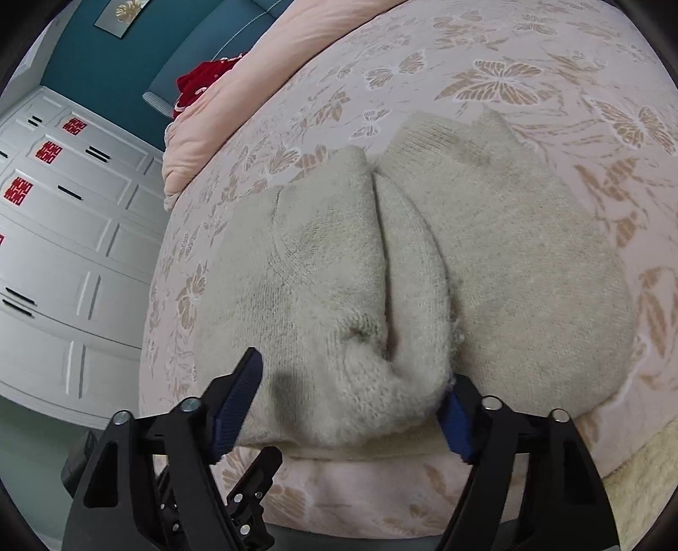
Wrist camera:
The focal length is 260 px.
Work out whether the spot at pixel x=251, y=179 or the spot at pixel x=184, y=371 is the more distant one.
The spot at pixel x=251, y=179.
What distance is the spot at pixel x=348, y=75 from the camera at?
412 mm.
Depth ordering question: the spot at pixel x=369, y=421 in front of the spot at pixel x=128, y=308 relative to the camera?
Yes.
